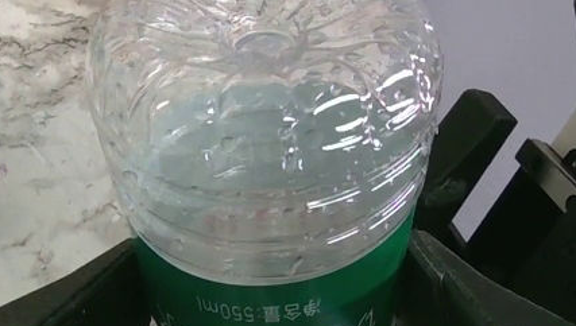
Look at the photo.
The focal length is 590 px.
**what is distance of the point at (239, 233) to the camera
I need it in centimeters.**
9.9

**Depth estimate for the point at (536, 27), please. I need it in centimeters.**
69.0

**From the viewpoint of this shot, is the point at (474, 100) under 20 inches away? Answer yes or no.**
Yes.

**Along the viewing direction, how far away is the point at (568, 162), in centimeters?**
18.9

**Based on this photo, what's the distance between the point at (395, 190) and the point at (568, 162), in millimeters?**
111

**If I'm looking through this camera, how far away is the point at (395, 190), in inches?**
4.2

